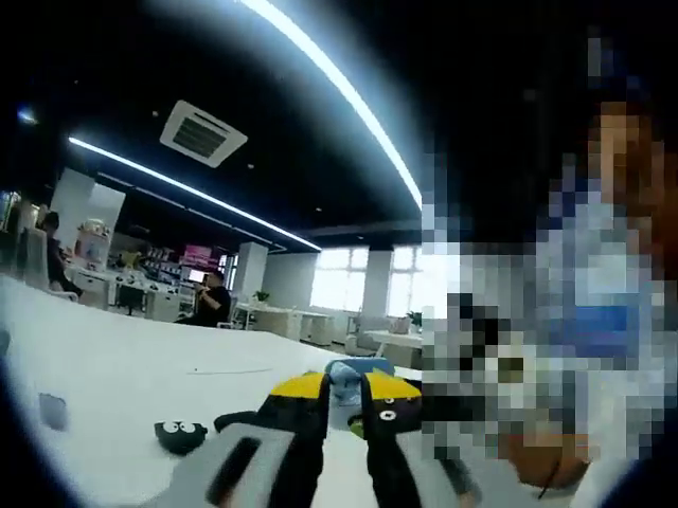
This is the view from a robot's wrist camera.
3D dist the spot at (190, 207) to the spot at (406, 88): 511 centimetres.
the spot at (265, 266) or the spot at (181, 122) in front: The spot at (181, 122).
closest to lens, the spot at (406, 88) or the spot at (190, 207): The spot at (406, 88).
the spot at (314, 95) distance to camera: 157 centimetres.
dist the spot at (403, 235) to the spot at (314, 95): 367 centimetres.
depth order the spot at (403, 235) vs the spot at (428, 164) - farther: The spot at (403, 235).
